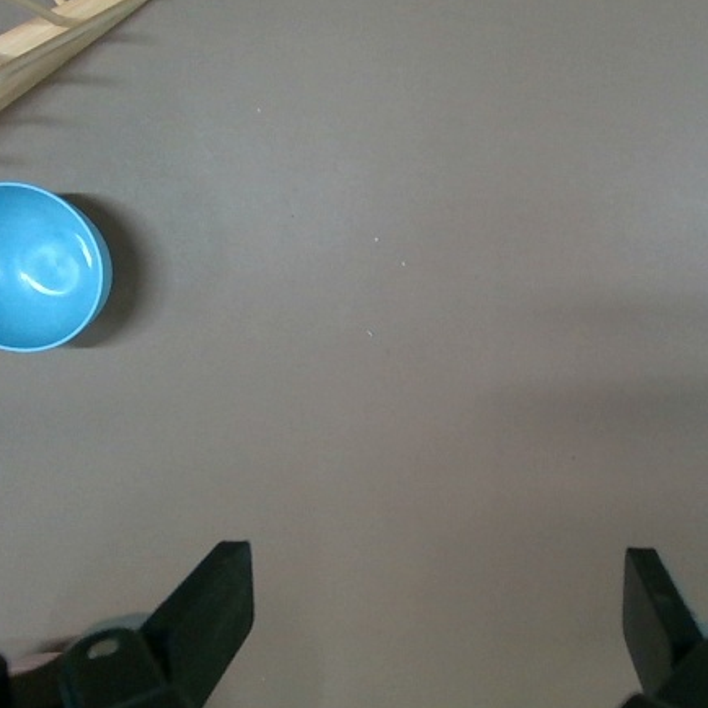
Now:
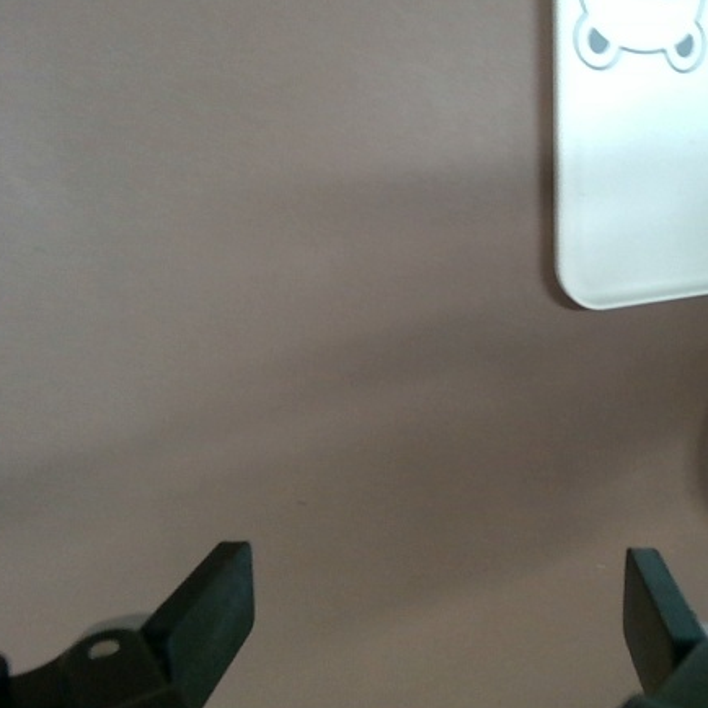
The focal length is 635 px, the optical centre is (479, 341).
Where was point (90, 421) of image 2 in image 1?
[475, 374]
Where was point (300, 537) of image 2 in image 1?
[567, 479]
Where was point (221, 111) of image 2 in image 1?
[582, 216]
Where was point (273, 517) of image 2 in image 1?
[554, 461]
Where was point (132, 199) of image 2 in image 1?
[527, 258]
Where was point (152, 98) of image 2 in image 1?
[549, 206]
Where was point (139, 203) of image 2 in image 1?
[529, 260]
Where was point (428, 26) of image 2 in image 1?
out of view
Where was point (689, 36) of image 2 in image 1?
out of view
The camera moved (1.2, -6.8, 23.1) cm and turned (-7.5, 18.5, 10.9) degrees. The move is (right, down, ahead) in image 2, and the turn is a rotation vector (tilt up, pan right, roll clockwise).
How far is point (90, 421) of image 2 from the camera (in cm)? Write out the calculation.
In image 1: (475, 374)
Lens distortion: small
Without the rotation = (475, 374) rotated by (7.5, -18.5, -10.9) degrees = (262, 311)
Shift in x = 262 − 90 = 172 px
Pixels from centre = 262 − 479 = -217 px
Depth = (focal length × move right − pixels from centre × move ahead) ÷ shift = (635 × 1.2 − (-217) × 23.1) ÷ 172 = (762 − (-5012.7)) ÷ 172 = 5774.7 ÷ 172 = 33.6 cm
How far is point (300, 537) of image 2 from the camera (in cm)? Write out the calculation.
In image 1: (567, 479)
Lens distortion: small
Without the rotation = (567, 479) rotated by (7.5, -18.5, -10.9) degrees = (378, 395)
Shift in y = 395 − 537 = -142 px
Pixels from centre = 395 − 341 = 54 px
Depth = (focal length × move down − pixels from centre × move ahead) ÷ shift = (635 × (-6.8) − 54 × 23.1) ÷ (-142) = (-4318 − 1247.4) ÷ (-142) = -5565.4 ÷ (-142) = 39.2 cm
